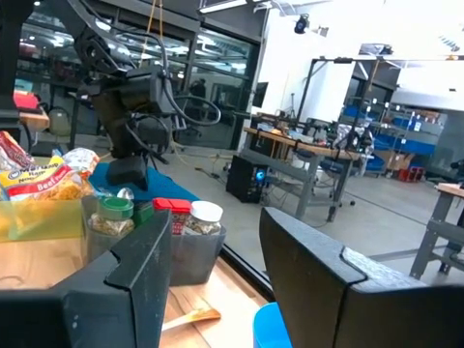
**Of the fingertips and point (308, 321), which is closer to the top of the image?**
The fingertips

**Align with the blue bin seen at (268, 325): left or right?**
Right

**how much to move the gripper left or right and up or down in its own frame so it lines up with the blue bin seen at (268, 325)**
Right 7.2 centimetres and down 22.5 centimetres

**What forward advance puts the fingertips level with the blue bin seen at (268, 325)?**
16.7 centimetres

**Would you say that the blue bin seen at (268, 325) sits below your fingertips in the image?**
Yes

